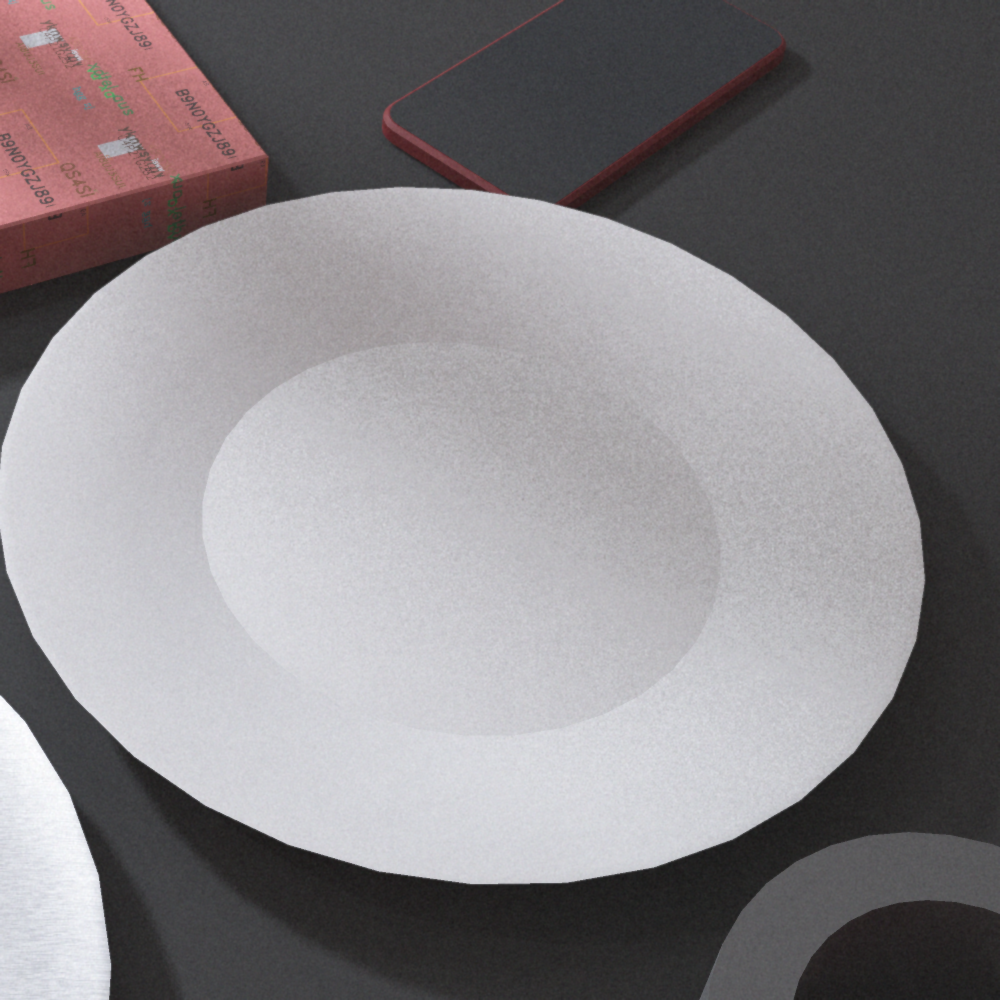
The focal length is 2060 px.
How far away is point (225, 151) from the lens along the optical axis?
62.9 cm

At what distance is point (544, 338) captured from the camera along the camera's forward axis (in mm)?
621

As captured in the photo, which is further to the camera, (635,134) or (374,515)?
(635,134)

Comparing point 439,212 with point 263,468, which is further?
point 439,212

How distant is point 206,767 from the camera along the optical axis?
48.8cm

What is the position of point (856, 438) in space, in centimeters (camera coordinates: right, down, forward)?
(10.3, -1.8, 59.3)

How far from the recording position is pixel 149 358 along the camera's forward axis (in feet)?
1.91

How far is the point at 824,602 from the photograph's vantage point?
0.56 meters

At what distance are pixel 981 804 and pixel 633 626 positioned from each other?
4.00 inches

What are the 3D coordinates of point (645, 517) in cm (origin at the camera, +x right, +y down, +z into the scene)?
(4.1, 0.5, 58.0)

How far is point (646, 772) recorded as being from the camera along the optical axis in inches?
20.13

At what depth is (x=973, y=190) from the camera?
0.71m

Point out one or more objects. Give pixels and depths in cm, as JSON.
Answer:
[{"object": "plate", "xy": [460, 535], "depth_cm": 56.6}]

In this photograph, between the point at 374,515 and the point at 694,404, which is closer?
the point at 374,515

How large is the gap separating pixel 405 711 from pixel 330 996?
0.08 metres

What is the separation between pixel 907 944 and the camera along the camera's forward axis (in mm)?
467

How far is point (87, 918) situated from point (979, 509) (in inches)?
11.43

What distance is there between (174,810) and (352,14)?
340 millimetres
